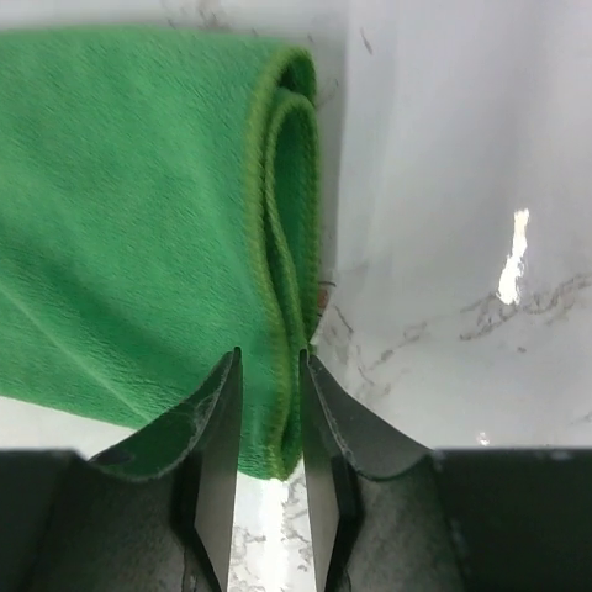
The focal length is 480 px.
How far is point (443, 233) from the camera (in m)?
0.145
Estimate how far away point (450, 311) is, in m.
0.151
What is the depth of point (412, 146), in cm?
14.0
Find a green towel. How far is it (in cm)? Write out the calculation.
Location: (100, 191)
Endpoints: (101, 30), (101, 418)
Size in pixels = 418 - 30 = 388 px
Real size ~ 13.9 cm
Distance = focal length * real size / size in pixels = 480 * 13.9 / 388 = 17.2 cm
